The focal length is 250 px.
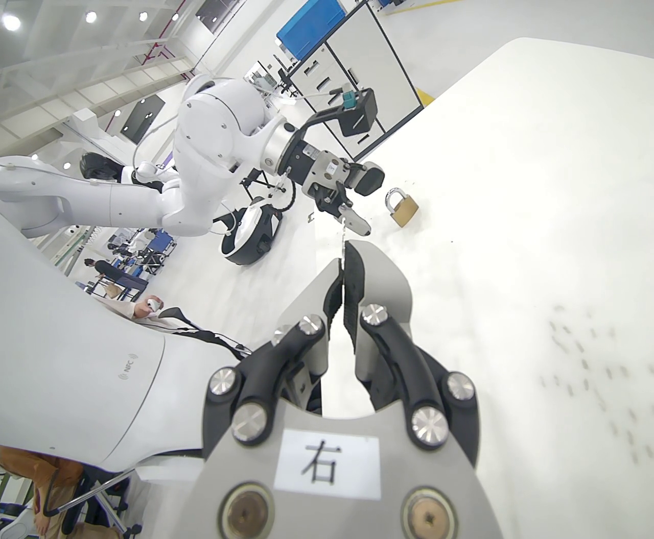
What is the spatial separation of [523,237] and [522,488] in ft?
0.75

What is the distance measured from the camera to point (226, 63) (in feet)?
15.92

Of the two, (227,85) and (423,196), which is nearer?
(227,85)

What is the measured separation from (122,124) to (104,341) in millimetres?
6148

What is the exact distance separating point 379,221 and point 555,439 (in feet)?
1.18

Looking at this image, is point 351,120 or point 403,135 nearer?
point 351,120

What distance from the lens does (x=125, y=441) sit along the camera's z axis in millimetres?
314

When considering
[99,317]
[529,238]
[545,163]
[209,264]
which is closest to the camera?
[529,238]

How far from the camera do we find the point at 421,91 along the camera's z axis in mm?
2288

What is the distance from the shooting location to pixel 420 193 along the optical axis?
0.42 meters

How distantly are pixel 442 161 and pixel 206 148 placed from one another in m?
0.38

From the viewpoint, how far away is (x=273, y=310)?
1.58m

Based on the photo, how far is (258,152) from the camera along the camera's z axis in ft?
1.04

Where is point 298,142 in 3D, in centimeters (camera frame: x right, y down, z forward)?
(-5.0, -15.5, 32.7)

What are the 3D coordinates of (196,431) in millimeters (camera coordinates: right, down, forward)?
(-223, 280, 367)

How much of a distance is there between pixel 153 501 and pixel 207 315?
1426mm

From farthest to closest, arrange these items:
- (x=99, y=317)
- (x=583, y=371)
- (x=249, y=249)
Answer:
(x=249, y=249) > (x=99, y=317) > (x=583, y=371)

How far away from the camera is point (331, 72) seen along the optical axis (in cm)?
187.7

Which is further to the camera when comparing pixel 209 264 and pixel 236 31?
pixel 236 31

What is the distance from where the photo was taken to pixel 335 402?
31.7 cm

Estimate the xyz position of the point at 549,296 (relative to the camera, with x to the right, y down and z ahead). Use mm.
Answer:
(197, 37, 220)

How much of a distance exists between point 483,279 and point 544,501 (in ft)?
0.63

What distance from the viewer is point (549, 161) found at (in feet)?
0.95
